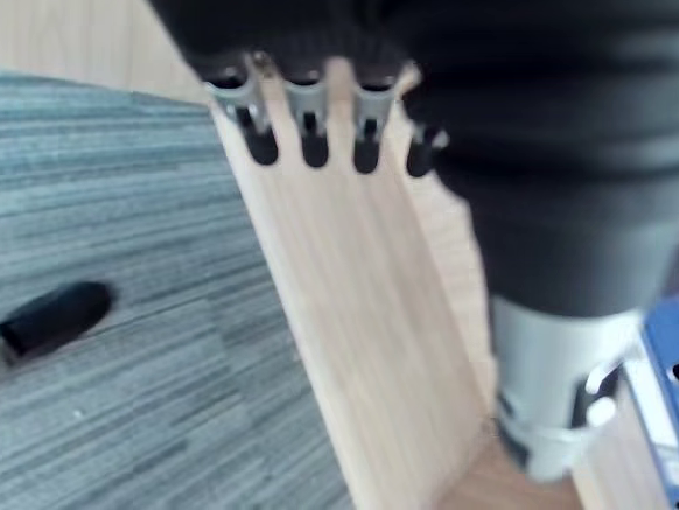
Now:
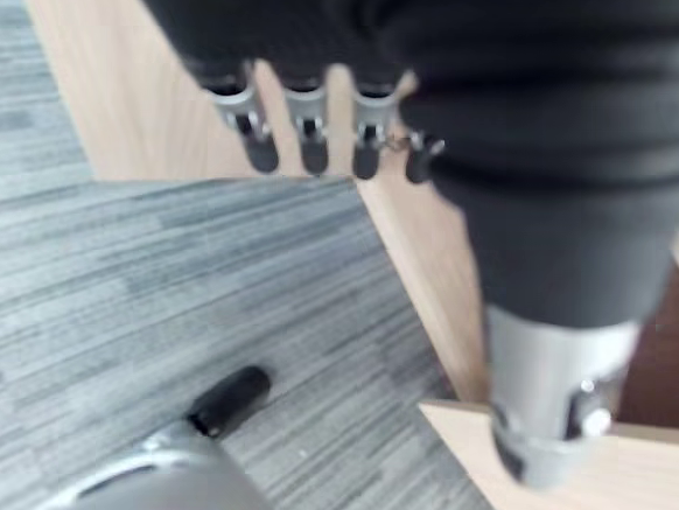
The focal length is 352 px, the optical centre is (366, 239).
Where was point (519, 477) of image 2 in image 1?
on the gripper
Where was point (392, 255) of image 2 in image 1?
[249, 207]
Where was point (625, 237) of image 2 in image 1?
on the gripper
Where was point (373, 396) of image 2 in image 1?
[193, 357]
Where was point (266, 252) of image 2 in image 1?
[69, 176]
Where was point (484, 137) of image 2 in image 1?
on the gripper
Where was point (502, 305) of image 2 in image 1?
on the gripper
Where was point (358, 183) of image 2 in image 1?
[217, 120]
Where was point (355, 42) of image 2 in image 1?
on the gripper
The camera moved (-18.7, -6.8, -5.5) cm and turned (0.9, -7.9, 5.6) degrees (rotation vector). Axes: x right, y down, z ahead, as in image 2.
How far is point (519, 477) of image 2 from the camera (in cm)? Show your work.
In image 1: it moves with the camera, so can't triangulate
Depth by eye: about 6.6 cm
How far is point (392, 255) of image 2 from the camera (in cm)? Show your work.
In image 1: (249, 207)
Lens distortion: small
Without the rotation = (249, 207) rotated by (-0.9, 7.9, -5.6) degrees = (299, 222)
Disparity in x = 299 - 392 = -93 px
Pixels from centre = 299 - 366 = -67 px
Depth = (focal length * move right - pixels from centre * move ahead) / disparity = (352 * (-18.7) - (-67) * (-5.5)) / (-93) = (-6582.4 - 368.5) / (-93) = -6950.9 / (-93) = 74.7 cm
